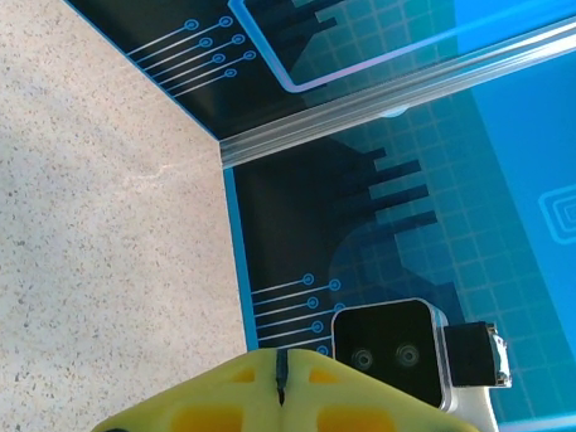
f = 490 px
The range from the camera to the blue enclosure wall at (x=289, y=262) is 31 in.
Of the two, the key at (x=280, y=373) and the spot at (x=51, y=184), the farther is the spot at (x=51, y=184).
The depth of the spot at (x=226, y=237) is 29 in.
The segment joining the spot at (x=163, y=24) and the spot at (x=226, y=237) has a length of 12 in.
